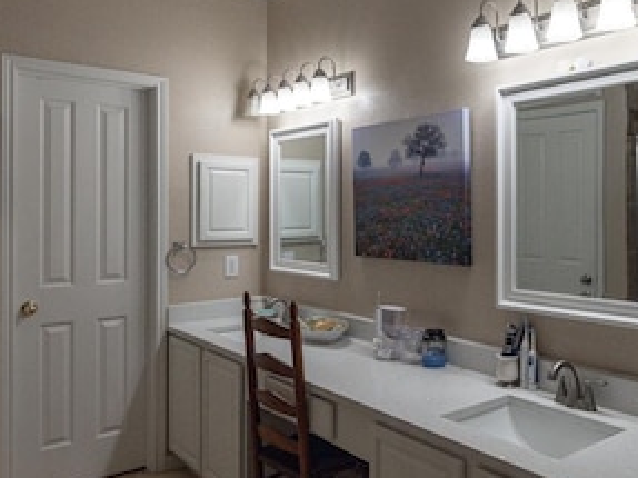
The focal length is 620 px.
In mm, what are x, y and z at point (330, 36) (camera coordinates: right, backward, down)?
(72, -3206, -1062)

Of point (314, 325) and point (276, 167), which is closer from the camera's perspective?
point (314, 325)

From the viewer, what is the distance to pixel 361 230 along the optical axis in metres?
3.00

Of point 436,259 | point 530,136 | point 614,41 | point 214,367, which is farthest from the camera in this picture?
point 214,367

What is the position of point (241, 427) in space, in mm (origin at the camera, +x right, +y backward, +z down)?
(-295, -2849, 789)

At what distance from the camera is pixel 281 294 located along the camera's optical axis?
3.72m

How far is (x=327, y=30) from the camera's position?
322 centimetres

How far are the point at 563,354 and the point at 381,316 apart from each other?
0.87 metres

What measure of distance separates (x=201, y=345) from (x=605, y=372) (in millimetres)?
1953

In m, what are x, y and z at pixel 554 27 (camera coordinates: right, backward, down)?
(0.76, -1.85, -0.68)

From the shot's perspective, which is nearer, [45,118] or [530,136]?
[530,136]

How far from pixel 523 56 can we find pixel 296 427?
65.6 inches

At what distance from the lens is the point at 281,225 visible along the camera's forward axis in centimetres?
369

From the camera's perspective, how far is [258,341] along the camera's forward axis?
3212mm

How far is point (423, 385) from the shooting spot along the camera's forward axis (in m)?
2.24

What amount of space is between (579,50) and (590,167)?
0.40m

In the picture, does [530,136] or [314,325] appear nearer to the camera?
[530,136]

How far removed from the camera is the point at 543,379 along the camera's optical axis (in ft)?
6.77

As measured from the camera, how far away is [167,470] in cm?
367

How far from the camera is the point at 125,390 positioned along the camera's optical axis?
3.61 metres

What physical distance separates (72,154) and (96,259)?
1.78ft

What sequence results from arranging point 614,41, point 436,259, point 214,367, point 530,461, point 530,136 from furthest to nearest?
point 214,367, point 436,259, point 530,136, point 614,41, point 530,461

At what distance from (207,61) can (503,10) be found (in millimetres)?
1973
